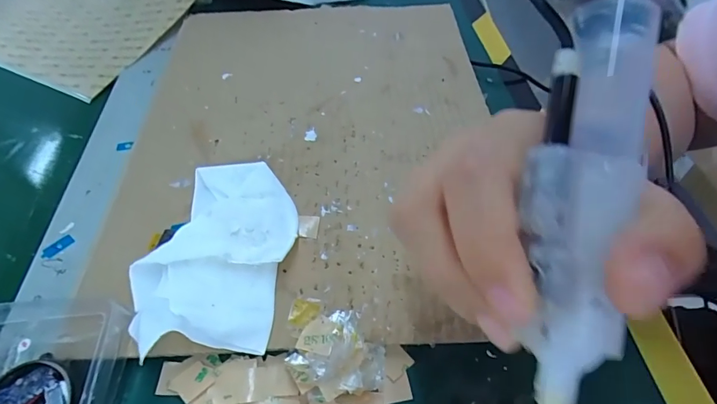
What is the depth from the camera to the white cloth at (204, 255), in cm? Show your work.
Edges: (213, 166), (213, 348)
Actual span across the view: about 9.8 cm
Apparent span = 348 - 166 = 182 px
Focal length: about 430 px
Depth = focal length * actual span / apparent span = 430 * 9.8 / 182 = 23.2 cm
